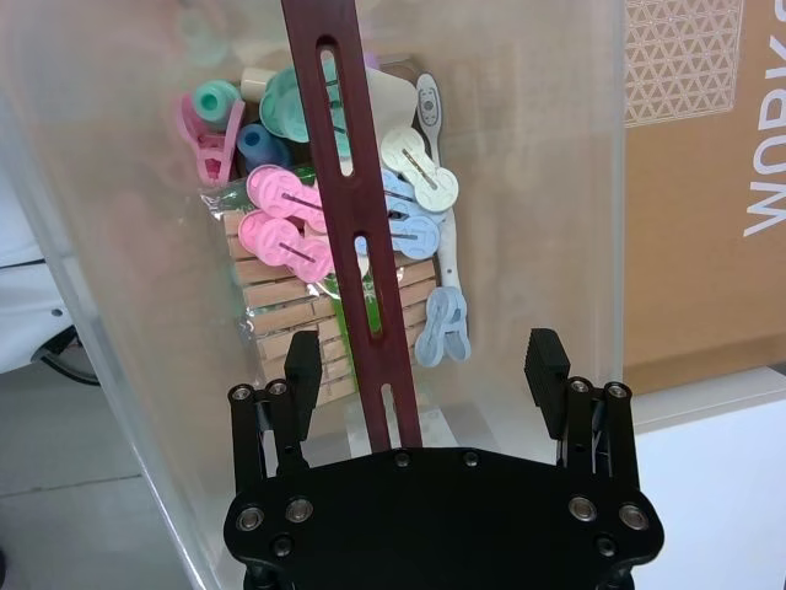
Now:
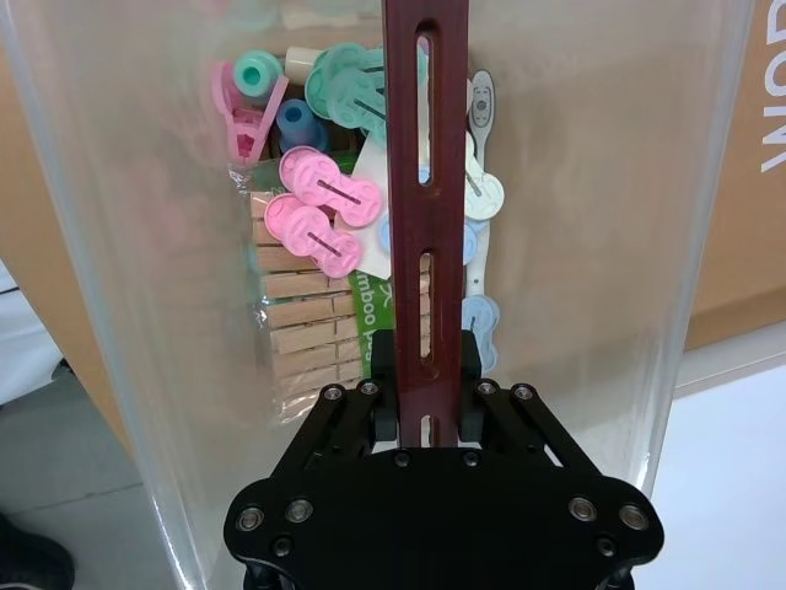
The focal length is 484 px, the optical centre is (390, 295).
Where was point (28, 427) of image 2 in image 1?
out of view
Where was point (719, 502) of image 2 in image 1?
[675, 532]
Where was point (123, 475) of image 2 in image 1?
[72, 471]
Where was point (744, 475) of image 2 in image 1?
[699, 508]
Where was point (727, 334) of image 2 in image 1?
[694, 378]
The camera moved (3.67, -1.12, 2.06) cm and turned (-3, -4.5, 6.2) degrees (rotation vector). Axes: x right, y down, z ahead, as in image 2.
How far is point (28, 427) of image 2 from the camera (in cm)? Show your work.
Match in image 1: out of view, so can't triangulate
Depth: about 88.4 cm
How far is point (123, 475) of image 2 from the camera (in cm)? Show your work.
Match in image 1: (72, 471)
Lens distortion: small
Corrected for the turn = (72, 471) rotated by (3, 4.5, -6.2) degrees = (147, 465)
Parallax in x = 147 - 123 = 24 px
Pixels from centre = 147 - 390 = -243 px
Depth = (focal length * move right - pixels from centre * move ahead) / parallax = (484 * 3.67 - (-243) * 2.06) / 24 = (1776.28 - (-500.58)) / 24 = 2276.86 / 24 = 94.9 cm
